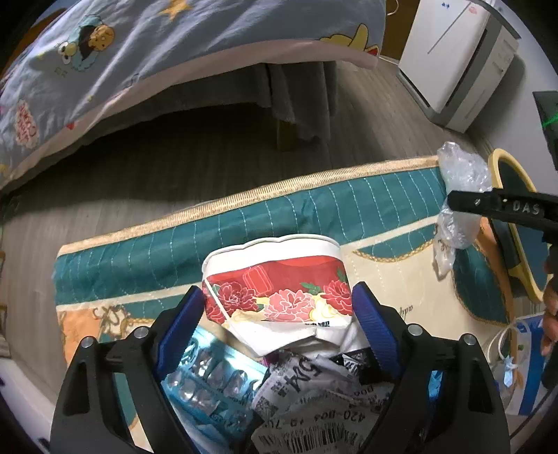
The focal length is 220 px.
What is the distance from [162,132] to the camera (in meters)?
0.512

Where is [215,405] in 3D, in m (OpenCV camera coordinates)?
(-0.043, 0.118, 0.104)

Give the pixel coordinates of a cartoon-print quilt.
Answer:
(174,52)

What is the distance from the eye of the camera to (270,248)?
0.444 ft

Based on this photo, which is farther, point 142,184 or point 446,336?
point 142,184

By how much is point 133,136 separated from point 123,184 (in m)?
0.190

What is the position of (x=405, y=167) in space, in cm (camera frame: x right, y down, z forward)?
(13.0, -6.5, 18.8)

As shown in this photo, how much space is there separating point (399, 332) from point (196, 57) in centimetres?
33.1

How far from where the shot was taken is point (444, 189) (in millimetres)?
181

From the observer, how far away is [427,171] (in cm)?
18.8

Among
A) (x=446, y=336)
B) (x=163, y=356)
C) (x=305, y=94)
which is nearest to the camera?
(x=163, y=356)

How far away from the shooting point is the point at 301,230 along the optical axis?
0.528ft

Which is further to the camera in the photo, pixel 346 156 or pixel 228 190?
pixel 346 156

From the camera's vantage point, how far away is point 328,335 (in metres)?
0.101

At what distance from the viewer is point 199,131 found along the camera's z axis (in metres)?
0.509

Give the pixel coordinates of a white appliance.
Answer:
(453, 63)

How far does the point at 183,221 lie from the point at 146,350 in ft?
0.372

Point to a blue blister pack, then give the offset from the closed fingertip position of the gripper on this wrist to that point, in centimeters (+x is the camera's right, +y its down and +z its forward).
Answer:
[209,377], offset (-4.7, 6.4, -1.6)

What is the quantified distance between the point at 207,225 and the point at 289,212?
0.207 ft

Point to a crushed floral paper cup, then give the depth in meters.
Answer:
(279, 279), 0.123 meters

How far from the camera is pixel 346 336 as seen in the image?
0.354 ft
